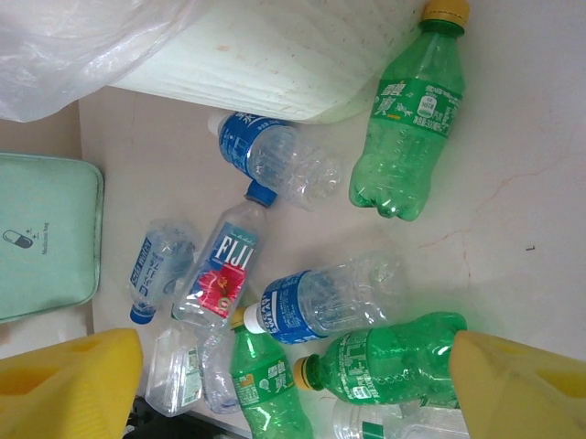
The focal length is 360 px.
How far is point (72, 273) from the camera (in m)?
0.606
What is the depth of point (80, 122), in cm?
69.3
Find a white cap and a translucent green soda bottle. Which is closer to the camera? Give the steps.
White cap: at (251, 322), depth ≈ 36.1 cm
Translucent green soda bottle: at (419, 91), depth ≈ 24.5 cm
Depths: 24.5 < 36.1
Answer: translucent green soda bottle
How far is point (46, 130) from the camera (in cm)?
69.8
